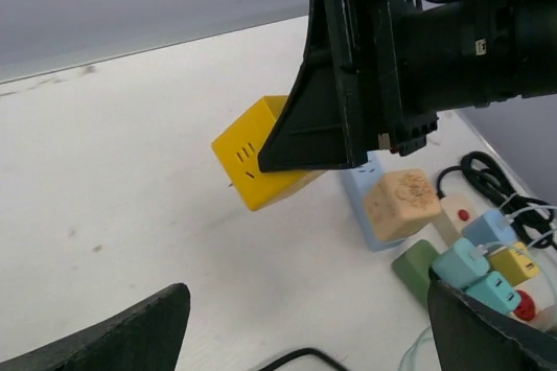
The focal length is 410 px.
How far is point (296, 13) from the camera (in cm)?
63.9
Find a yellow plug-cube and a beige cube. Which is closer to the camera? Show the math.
Yellow plug-cube: at (237, 146), depth: about 28.0 cm
Beige cube: at (402, 202), depth: about 40.6 cm
Depths: 28.0 < 40.6
Closer: yellow plug-cube
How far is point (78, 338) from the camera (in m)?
0.09
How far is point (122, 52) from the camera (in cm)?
48.4
